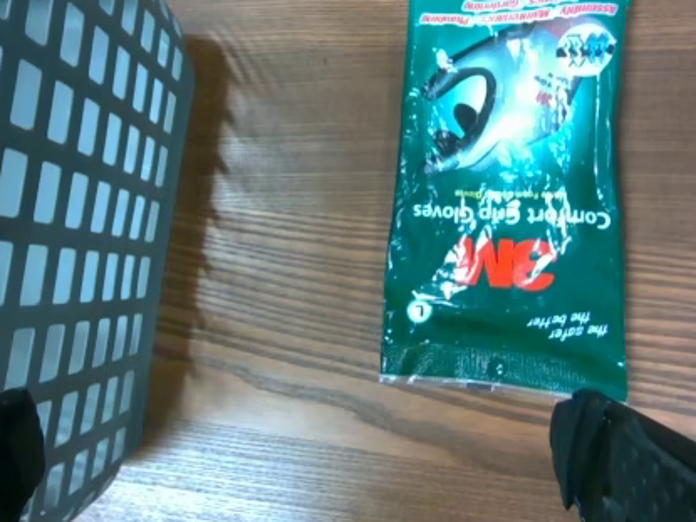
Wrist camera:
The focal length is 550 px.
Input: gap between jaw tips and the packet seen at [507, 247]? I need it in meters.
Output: 0.269 m
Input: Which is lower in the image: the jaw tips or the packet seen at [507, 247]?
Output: the jaw tips
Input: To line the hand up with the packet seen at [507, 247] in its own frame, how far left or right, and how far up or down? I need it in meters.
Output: right: 0.124 m, down: 0.086 m
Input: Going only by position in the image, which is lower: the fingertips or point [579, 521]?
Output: point [579, 521]
